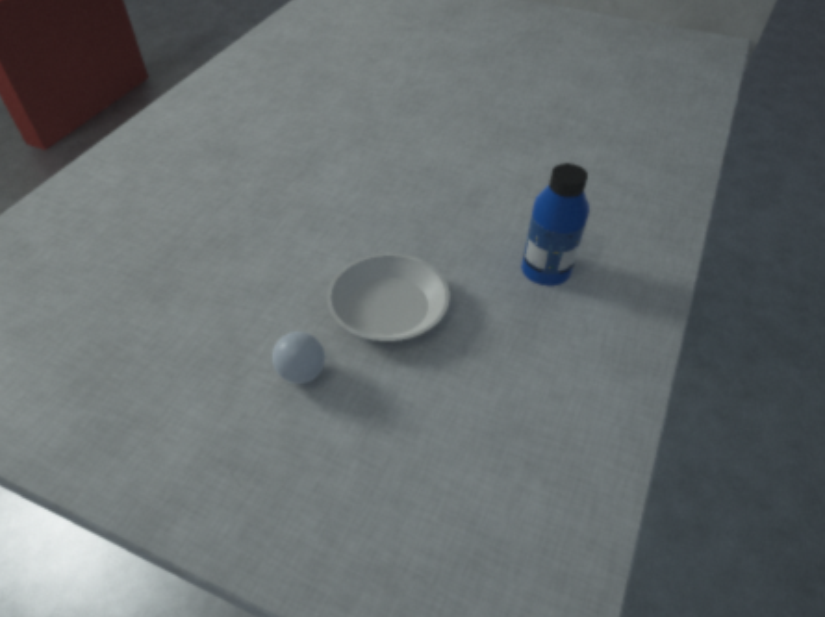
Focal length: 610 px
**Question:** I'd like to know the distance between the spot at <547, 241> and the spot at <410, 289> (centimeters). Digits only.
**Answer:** 13.2

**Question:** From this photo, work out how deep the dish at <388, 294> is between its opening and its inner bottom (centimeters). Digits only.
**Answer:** 1.4

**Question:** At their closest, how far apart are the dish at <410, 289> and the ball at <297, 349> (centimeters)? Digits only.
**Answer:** 2.9

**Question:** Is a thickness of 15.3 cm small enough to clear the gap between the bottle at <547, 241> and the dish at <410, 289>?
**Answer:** No

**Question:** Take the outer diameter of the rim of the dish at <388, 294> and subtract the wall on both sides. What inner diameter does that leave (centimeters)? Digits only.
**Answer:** 10.4

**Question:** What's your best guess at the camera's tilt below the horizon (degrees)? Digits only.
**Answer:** 46

